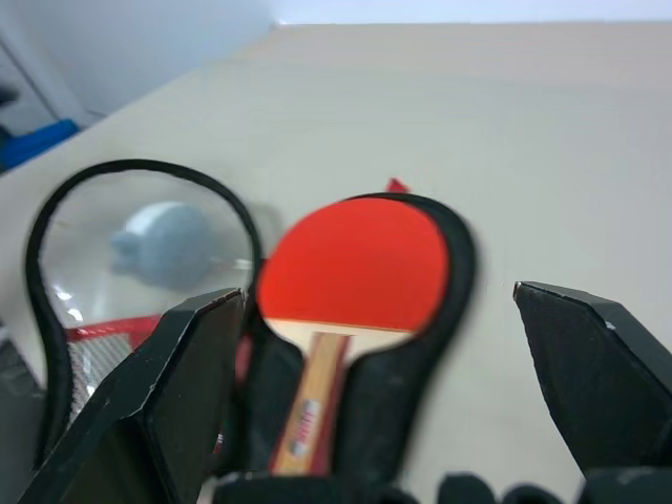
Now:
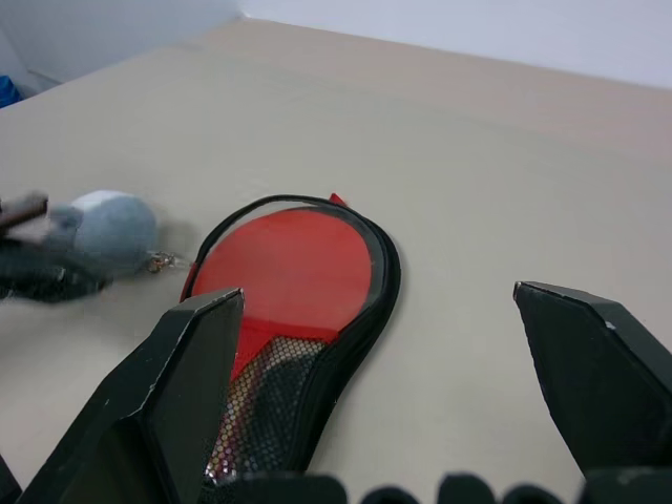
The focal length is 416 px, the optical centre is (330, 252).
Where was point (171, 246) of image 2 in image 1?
[233, 251]
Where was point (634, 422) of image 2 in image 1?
on the gripper
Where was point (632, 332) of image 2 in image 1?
on the gripper
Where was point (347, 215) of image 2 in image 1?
[411, 203]
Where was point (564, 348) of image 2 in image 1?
on the gripper
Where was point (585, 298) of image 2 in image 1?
on the gripper
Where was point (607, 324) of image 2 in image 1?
on the gripper
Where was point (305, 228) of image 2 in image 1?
[367, 221]
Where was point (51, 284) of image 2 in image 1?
moved
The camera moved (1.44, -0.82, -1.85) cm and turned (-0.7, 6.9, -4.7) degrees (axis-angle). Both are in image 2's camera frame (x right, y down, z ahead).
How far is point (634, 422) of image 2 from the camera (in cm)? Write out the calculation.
In image 1: it moves with the camera, so can't triangulate
Depth ≈ 6.4 cm
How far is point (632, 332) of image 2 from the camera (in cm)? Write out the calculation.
In image 1: it moves with the camera, so can't triangulate
Depth ≈ 7.0 cm
